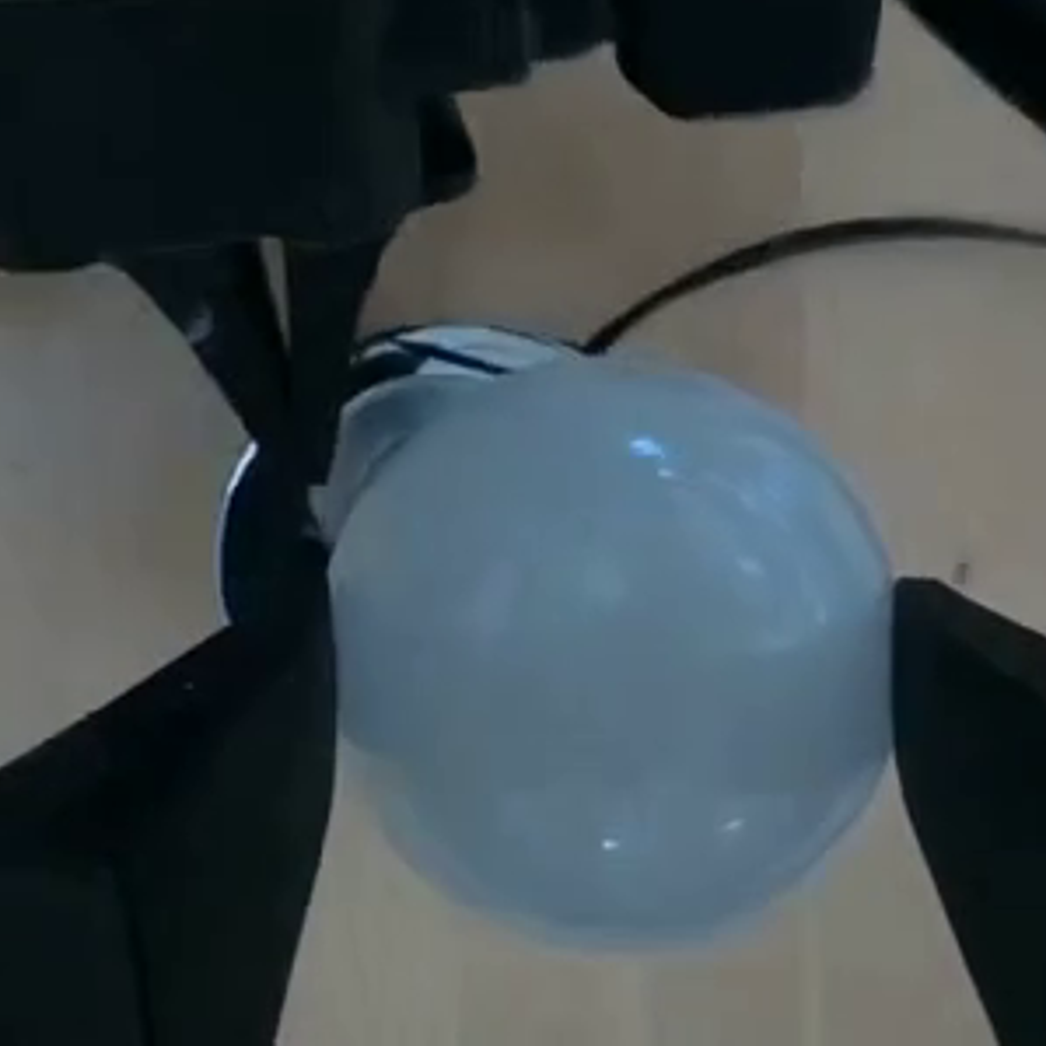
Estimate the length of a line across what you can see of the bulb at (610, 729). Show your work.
True size: about 5.8 cm
Opposite edges: (610, 365), (610, 946)
Size in the image = 946 - 365 = 581 px
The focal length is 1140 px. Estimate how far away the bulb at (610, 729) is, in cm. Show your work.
Depth = focal length * true size / size in the image = 1140 * 5.8 / 581 = 11.4 cm
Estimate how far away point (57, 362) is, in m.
0.235
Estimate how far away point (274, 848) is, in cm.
8.3
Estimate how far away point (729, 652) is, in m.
0.107
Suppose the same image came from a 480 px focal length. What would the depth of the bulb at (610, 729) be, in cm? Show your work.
Depth = focal length * true size / size in the image = 480 * 5.8 / 581 = 4.8 cm
